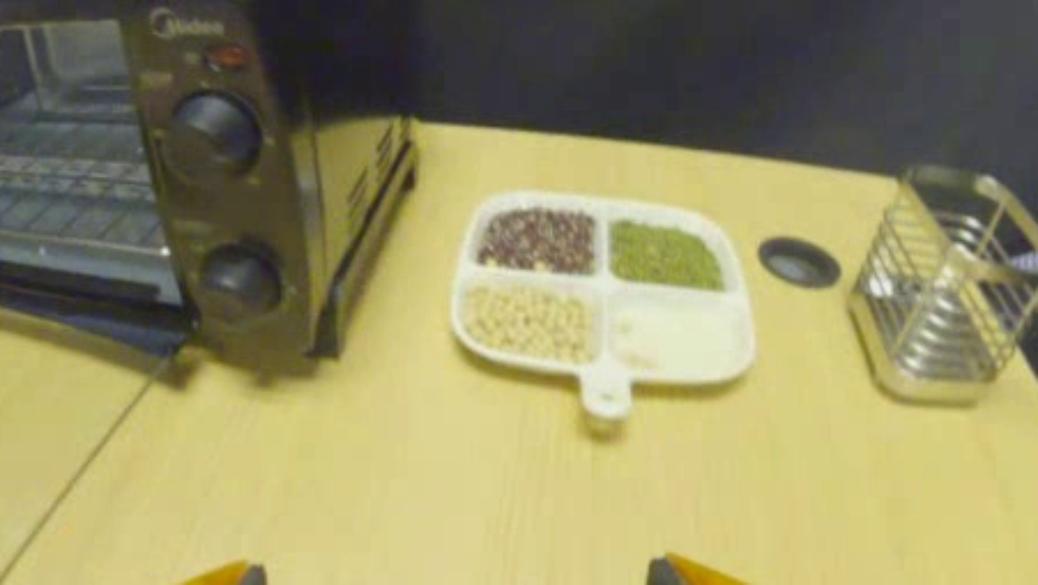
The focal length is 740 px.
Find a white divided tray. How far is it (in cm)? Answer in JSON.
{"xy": [663, 330], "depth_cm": 35.9}
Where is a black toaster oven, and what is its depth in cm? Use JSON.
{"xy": [90, 118], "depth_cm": 47.5}
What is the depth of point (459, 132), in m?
0.594
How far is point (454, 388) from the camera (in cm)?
34.6
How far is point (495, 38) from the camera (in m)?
0.598
